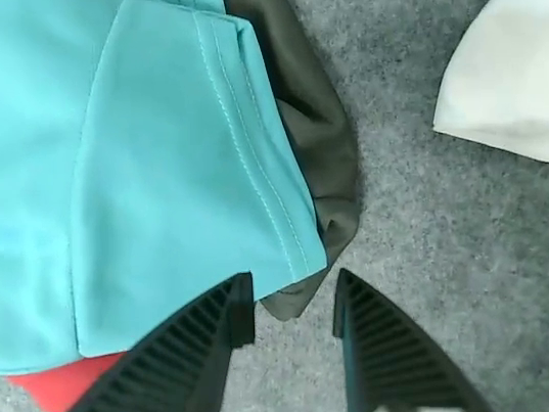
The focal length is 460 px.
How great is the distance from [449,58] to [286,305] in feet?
0.443

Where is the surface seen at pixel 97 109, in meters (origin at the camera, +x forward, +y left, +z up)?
(0.157, 0.060, 0.032)

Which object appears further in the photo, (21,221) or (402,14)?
(402,14)

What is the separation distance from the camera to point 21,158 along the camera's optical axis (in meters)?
0.161

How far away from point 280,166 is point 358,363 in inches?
4.18

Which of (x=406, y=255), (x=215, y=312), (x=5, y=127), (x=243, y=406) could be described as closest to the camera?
(x=215, y=312)

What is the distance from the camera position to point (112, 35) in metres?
0.160

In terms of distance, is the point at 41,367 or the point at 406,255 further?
the point at 406,255

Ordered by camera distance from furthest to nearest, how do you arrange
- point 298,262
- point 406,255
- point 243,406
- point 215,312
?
point 243,406, point 406,255, point 298,262, point 215,312

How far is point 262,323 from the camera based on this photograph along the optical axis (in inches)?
9.65

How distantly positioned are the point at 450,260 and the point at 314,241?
85mm

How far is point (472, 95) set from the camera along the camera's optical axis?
200mm

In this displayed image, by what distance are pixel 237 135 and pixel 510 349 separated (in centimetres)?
18.1

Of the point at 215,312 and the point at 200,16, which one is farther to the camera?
the point at 200,16

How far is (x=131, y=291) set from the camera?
6.58 inches

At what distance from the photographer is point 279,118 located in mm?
194

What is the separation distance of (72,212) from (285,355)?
5.51 inches

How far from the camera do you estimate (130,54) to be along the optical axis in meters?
0.162

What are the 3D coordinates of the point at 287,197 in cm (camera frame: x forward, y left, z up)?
(18.4, -0.5, 0.3)

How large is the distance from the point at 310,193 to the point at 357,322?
8.9 cm

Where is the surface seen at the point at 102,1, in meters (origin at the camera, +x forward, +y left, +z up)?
(0.162, 0.060, 0.071)

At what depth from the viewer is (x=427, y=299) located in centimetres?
23.7

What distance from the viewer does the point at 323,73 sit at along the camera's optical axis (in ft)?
0.682
